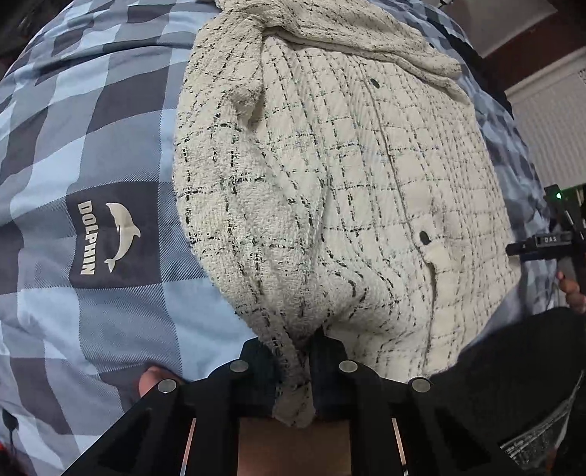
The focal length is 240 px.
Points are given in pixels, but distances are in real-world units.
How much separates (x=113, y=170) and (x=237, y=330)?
0.157 metres

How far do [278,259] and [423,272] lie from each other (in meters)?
0.169

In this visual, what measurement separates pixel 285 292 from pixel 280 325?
0.014 meters

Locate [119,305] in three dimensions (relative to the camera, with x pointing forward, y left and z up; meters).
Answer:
(0.127, 0.119, -0.044)

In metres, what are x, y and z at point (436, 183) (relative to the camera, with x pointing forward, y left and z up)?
(0.217, -0.152, 0.061)

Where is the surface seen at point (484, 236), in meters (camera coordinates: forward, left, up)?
(0.254, -0.266, 0.009)

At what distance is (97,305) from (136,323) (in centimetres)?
3.4

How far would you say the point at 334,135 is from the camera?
197mm

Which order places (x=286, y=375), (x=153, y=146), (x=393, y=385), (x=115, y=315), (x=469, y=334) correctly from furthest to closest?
(x=469, y=334)
(x=153, y=146)
(x=115, y=315)
(x=286, y=375)
(x=393, y=385)

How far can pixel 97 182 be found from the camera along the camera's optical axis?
5.38 inches

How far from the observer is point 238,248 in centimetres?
9.8

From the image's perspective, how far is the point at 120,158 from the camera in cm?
14.8

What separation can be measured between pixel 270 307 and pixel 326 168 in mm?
127

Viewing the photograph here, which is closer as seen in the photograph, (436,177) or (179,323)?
(179,323)

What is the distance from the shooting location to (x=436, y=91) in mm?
291

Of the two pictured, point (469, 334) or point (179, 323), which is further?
point (469, 334)

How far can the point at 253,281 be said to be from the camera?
0.096 meters

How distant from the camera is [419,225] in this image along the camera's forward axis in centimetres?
21.5

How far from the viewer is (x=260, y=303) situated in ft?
0.312

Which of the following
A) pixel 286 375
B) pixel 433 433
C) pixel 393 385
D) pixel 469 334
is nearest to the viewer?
pixel 433 433

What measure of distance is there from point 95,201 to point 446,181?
0.327m

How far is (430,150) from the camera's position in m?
0.232

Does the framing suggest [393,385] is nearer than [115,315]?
Yes
